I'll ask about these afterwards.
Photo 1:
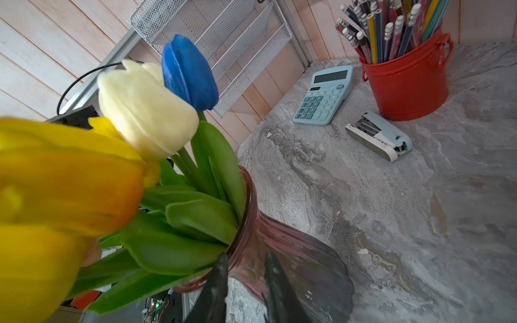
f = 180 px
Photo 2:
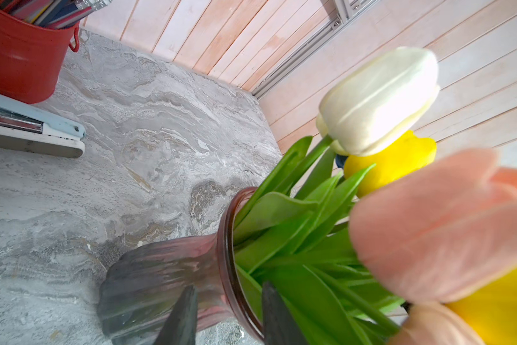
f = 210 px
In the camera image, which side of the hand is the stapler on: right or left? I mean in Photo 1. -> right
